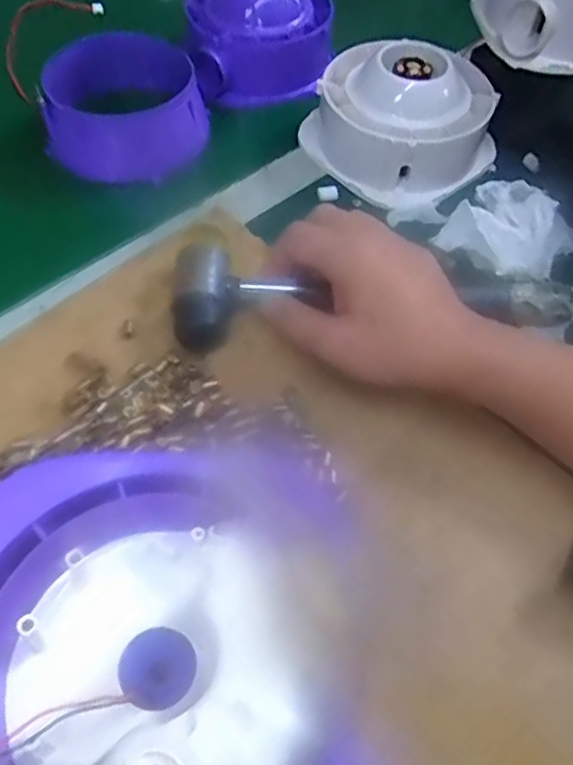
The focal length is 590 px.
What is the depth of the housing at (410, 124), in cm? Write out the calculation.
Edges: (298, 142), (494, 142)
Actual size ≈ 15.1 cm
Apparent size = 494 - 298 = 196 px
Distance from the camera = focal length * actual size / apparent size = 590 * 15.1 / 196 = 45.5 cm
